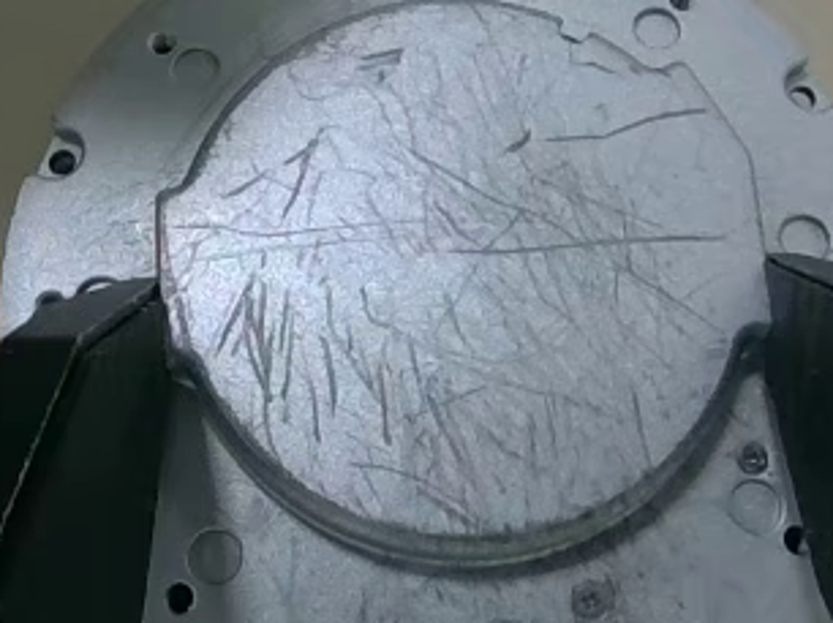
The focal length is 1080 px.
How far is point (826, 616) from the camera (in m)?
0.09
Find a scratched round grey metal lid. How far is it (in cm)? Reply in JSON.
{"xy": [466, 319], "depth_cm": 9.5}
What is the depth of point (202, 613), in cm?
9.1
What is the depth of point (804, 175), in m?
0.10
